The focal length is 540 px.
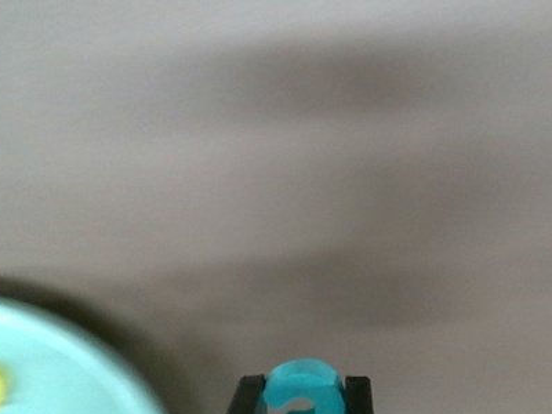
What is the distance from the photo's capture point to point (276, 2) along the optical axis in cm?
20.5

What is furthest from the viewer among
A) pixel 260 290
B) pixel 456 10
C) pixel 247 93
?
pixel 260 290

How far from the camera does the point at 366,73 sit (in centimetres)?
21.0

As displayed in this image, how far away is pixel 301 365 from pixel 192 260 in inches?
4.22

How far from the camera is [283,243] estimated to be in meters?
0.24

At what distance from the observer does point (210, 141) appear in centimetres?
22.7

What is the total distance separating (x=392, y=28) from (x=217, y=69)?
0.07m

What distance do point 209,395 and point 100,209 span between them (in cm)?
10.6

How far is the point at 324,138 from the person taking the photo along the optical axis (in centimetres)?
22.1

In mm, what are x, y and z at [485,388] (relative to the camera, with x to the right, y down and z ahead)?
(103, 90, 254)

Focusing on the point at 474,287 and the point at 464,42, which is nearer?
the point at 464,42

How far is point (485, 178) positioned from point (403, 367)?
3.97 inches

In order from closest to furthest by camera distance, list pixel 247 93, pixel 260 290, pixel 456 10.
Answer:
pixel 456 10, pixel 247 93, pixel 260 290

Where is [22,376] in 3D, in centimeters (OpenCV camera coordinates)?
(-12.1, 8.1, 27.2)

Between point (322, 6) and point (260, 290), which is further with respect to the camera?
point (260, 290)

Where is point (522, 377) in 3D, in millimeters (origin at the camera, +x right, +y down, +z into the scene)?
(121, 84, 250)

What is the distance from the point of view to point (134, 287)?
25.4 cm

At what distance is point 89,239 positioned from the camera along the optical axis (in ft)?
0.81

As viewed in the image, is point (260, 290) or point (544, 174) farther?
point (260, 290)

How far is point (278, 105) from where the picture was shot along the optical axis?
218 mm

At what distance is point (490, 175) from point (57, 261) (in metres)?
0.20

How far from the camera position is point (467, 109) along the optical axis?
0.21 m

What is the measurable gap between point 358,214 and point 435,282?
1.91 inches
